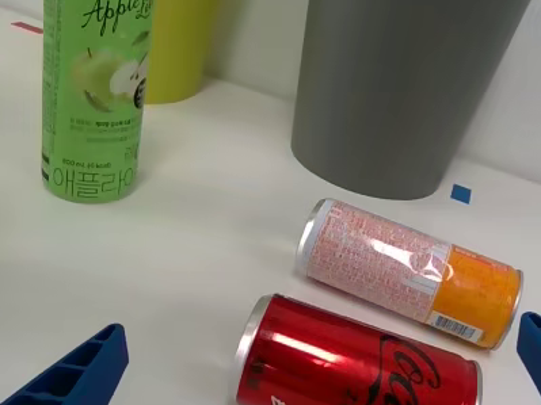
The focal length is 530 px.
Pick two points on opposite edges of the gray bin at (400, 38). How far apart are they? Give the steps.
Physical size ≈ 16.4 cm
Edge pixels: (306, 28), (488, 83)
Apparent size = sqrt((488 - 306)^2 + (83 - 28)^2) = 190 px
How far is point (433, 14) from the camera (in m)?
0.393
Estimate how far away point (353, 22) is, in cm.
41.6
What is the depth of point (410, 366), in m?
0.228
